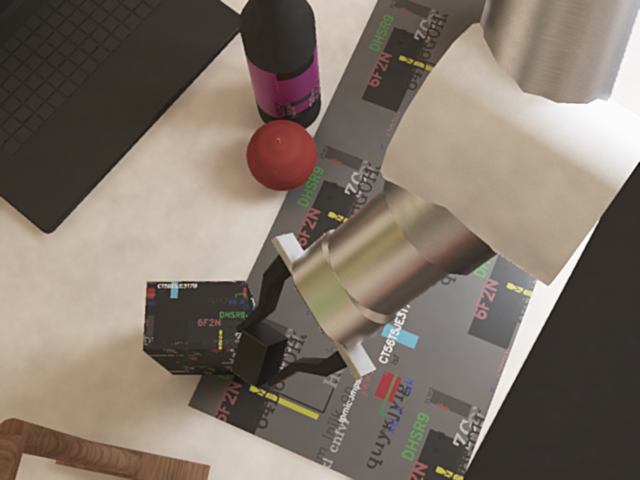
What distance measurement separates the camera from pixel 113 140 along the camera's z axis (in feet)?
3.482

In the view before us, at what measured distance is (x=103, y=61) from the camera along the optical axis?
3.584 ft

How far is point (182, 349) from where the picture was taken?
84.3 centimetres

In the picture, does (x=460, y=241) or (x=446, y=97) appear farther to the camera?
(x=460, y=241)

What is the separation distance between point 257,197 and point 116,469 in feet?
1.129

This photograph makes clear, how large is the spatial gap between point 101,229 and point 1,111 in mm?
192

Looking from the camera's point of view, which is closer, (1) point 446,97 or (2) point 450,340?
(1) point 446,97

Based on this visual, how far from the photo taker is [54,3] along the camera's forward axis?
1117mm

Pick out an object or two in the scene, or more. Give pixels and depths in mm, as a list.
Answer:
- block (259, 353): 664 mm

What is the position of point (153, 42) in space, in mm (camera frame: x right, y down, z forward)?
(-201, -238, 1098)

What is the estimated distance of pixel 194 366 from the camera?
0.932 metres

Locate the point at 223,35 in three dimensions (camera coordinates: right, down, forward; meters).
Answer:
(-0.116, -0.246, 1.097)

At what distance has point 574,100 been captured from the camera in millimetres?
495

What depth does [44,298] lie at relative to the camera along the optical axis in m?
1.021

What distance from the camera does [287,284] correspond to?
1014mm

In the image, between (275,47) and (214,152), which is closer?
(275,47)

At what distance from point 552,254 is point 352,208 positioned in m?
0.550

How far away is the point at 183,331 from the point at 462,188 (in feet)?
1.363
